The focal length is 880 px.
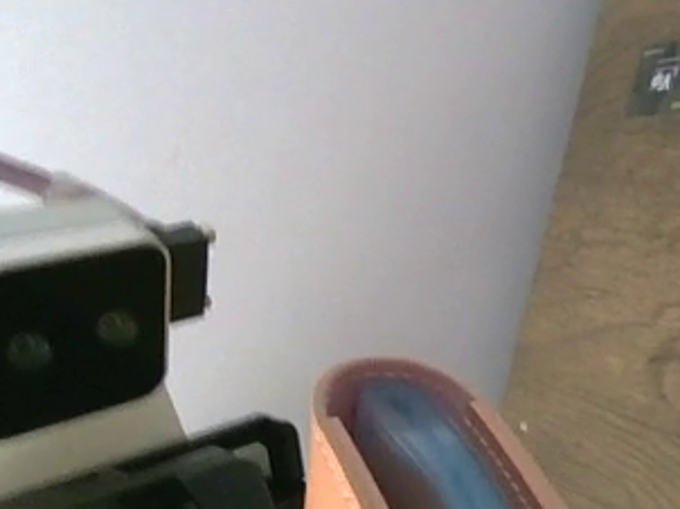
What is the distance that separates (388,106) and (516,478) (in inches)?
26.92

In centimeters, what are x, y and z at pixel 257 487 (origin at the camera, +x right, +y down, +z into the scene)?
(-1.8, 5.3, 20.0)

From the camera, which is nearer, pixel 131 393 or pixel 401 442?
pixel 401 442

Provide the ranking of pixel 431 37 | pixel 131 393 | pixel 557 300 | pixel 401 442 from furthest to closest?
pixel 431 37 → pixel 557 300 → pixel 131 393 → pixel 401 442

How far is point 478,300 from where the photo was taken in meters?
0.786

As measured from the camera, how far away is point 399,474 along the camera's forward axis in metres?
0.106

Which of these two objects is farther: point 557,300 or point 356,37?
point 356,37

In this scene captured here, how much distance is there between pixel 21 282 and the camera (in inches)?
7.16

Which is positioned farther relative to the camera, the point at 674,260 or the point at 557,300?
the point at 557,300

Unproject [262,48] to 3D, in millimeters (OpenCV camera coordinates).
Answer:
(-59, -164, 742)

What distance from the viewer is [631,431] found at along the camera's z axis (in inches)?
20.57

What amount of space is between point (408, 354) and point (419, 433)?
67.2 centimetres

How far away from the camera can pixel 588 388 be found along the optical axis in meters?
0.590

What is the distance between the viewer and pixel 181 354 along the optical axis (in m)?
0.740

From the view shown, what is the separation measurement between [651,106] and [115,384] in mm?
496

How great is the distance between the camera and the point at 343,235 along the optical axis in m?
0.761

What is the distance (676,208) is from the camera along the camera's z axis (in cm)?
53.8

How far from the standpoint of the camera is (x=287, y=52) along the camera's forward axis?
2.448ft

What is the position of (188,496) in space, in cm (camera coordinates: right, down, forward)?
(-3.3, 5.4, 19.7)

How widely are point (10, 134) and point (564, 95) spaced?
0.458 meters

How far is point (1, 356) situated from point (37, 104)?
563 millimetres

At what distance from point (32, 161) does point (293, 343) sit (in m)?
0.243

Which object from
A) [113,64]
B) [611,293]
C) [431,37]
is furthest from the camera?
[431,37]
